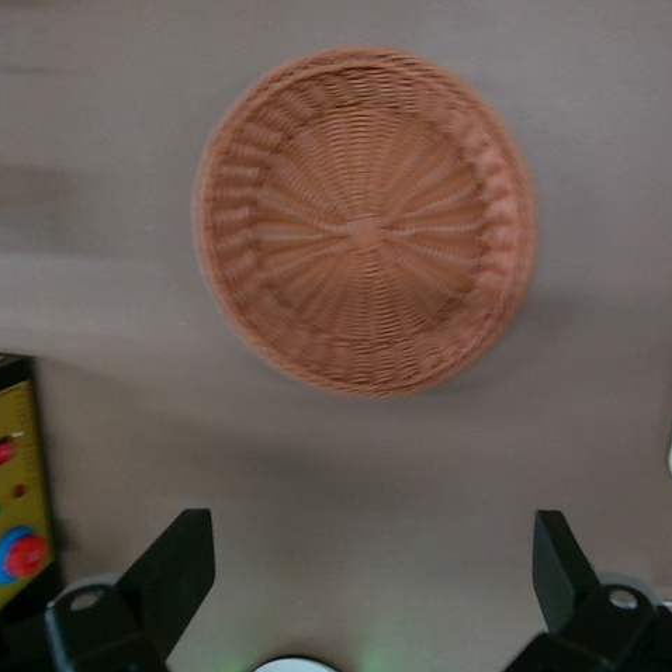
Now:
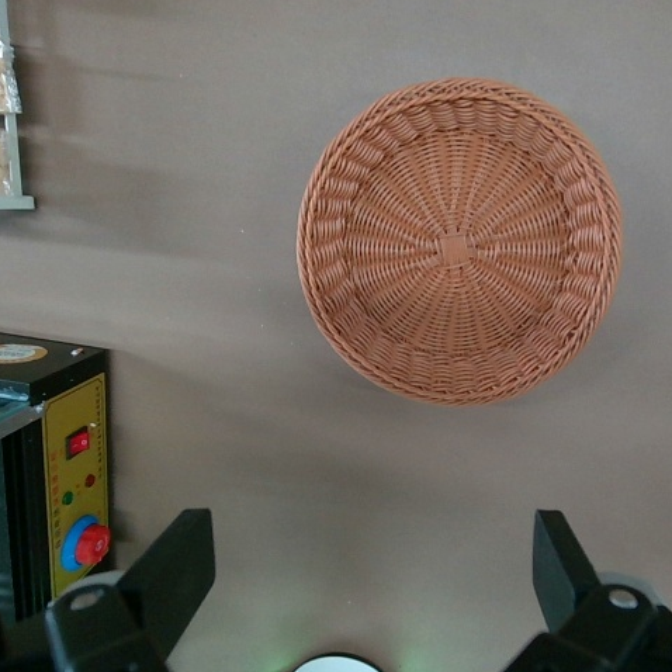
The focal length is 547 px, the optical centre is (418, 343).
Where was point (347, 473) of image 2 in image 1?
[283, 471]
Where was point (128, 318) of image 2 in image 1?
[48, 323]
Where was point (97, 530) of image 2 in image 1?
[30, 541]
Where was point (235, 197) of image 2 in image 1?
[140, 192]
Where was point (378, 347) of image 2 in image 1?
[295, 340]
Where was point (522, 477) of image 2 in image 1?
[462, 468]
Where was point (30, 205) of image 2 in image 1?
out of view
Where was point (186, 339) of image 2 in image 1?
[107, 342]
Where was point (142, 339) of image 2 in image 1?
[64, 344]
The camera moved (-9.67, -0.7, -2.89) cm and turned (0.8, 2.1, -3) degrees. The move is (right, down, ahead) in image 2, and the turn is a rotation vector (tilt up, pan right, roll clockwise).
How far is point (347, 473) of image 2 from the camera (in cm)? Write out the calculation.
Same point in image 1: (283, 471)
Lens distortion: small
Corrected for the turn = (283, 471) rotated by (-0.8, -2.1, 3) degrees = (254, 473)
Shift in x = 254 - 347 = -93 px
Pixels from centre = 254 - 418 = -164 px
Depth = (focal length × move right - pixels from centre × move ahead) / shift = (547 × (-9.67) - (-164) × (-2.89)) / (-93) = (-5289.49 - 473.96) / (-93) = -5763.45 / (-93) = 62.0 cm
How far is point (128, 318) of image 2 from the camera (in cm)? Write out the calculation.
Same point in image 1: (48, 323)
Lens distortion: small
Corrected for the turn = (48, 323) rotated by (-0.8, -2.1, 3) degrees = (20, 310)
Shift in x = 20 - 128 = -108 px
Pixels from centre = 20 - 418 = -398 px
Depth = (focal length × move right - pixels from centre × move ahead) / shift = (547 × (-9.67) - (-398) × (-2.89)) / (-108) = (-5289.49 - 1150.22) / (-108) = -6439.71 / (-108) = 59.6 cm
